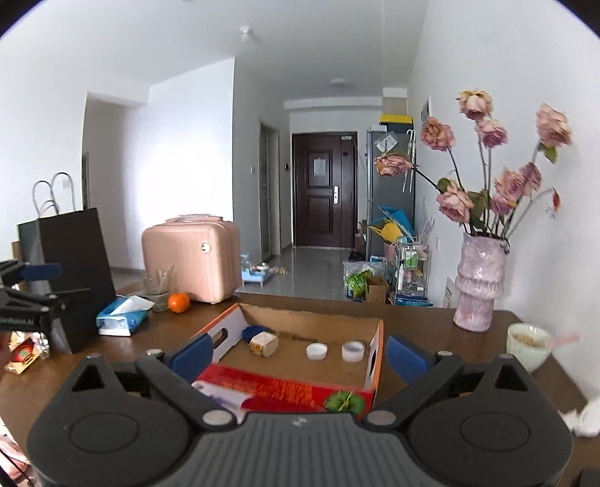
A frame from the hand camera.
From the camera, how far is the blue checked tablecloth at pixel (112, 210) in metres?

no blue checked tablecloth in view

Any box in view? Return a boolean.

true

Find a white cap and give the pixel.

(317, 351)

